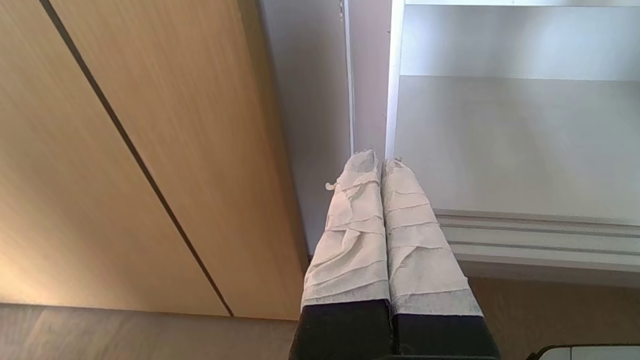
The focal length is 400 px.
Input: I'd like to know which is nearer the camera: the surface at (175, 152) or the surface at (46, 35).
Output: the surface at (46, 35)
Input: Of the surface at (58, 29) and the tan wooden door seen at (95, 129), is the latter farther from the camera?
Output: yes
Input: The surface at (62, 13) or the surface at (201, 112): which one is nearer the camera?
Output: the surface at (62, 13)
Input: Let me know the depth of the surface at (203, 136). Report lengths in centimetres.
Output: approximately 65.1 centimetres
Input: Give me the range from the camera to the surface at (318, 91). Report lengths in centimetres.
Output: approximately 72.6 centimetres
